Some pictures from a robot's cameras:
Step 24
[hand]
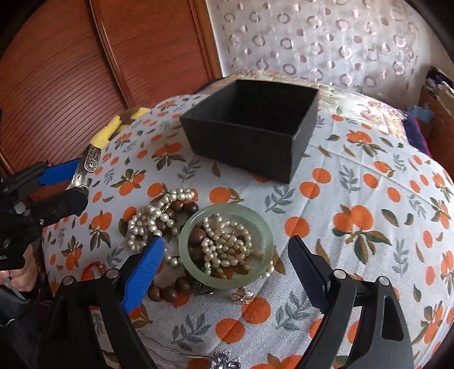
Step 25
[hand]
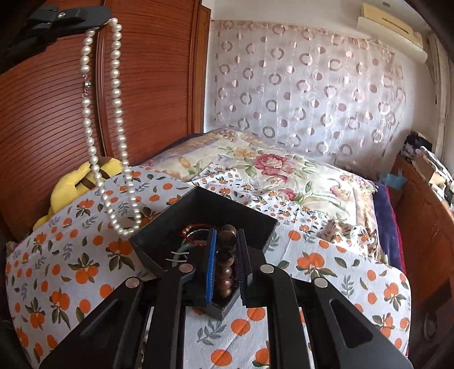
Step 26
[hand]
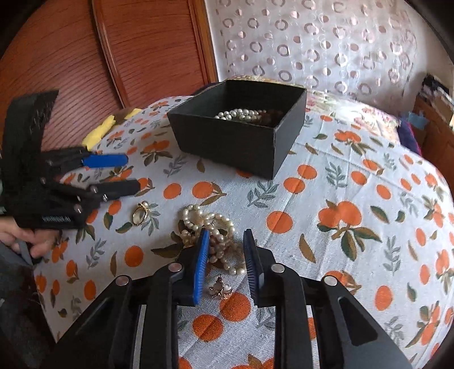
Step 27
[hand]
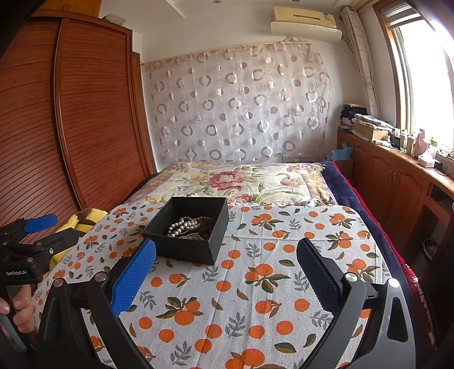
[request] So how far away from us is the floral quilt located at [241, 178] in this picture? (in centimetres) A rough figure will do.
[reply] 123
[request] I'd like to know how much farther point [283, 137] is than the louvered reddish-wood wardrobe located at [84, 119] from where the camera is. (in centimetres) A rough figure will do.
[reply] 128
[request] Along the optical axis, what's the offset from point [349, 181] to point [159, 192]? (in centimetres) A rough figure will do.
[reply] -49
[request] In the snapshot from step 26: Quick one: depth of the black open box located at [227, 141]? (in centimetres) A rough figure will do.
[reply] 16
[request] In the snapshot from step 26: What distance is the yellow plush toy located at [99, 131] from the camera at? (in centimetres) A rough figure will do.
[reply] 45
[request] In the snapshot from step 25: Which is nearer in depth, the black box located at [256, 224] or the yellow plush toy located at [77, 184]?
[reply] black box
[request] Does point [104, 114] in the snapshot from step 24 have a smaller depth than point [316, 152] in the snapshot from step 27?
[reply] Yes
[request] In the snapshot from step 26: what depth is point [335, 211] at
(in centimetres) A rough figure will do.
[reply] 13
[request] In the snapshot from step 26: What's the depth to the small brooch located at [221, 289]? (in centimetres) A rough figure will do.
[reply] 10
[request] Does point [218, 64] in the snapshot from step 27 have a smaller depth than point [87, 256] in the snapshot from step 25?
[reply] No
